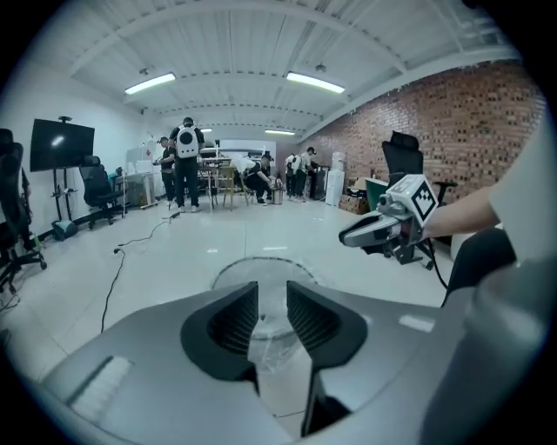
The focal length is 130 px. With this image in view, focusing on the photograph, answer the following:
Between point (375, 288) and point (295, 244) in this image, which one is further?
point (295, 244)

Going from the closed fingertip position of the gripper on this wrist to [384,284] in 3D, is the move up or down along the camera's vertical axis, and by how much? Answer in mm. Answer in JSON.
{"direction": "down", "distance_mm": 299}

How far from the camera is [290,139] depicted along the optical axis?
5.140 metres

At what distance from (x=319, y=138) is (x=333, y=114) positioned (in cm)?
98.8

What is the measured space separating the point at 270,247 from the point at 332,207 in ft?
7.606

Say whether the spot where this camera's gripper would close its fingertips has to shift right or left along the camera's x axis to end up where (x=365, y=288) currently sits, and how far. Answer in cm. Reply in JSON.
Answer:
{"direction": "right", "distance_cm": 46.2}

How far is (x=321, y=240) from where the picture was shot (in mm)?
1128

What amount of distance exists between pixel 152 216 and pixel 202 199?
5.647 ft

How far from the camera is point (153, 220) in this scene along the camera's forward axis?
1490 millimetres

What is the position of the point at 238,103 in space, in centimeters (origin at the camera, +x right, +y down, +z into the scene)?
(-112.8, -359.9, 316.1)

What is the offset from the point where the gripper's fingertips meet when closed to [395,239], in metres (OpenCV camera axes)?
(0.223, -0.018, 0.089)

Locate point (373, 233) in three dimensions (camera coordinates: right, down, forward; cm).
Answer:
(16.8, 2.1, 19.3)

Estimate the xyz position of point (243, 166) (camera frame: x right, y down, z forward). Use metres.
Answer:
(-0.477, -0.825, 1.874)

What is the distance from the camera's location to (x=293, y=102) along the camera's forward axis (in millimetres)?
3085

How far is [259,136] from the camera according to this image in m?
4.888

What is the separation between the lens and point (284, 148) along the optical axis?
526.2 cm

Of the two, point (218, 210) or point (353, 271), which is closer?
point (353, 271)

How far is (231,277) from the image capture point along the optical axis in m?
0.301

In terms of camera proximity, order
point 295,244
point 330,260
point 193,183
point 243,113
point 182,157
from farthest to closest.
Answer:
point 243,113, point 193,183, point 182,157, point 295,244, point 330,260

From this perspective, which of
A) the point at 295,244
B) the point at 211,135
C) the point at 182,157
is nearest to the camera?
the point at 295,244

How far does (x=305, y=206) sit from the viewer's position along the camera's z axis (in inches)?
107.83

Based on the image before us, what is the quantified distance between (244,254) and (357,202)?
2291 mm

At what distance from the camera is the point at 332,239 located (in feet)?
3.776

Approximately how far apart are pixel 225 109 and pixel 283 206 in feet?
12.112

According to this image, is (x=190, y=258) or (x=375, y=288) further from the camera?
(x=190, y=258)

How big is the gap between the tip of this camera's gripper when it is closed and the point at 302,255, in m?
0.812

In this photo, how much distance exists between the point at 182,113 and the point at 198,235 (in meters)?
4.641
